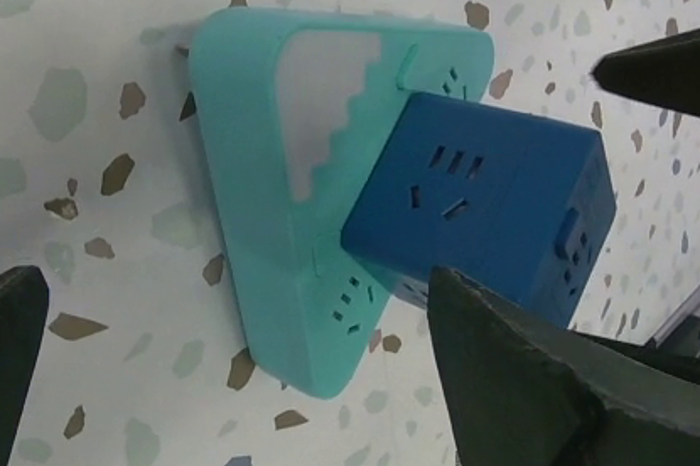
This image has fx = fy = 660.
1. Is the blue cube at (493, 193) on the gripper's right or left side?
Right
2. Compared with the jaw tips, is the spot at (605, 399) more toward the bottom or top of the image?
Bottom
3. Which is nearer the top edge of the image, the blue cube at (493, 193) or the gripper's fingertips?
The blue cube at (493, 193)
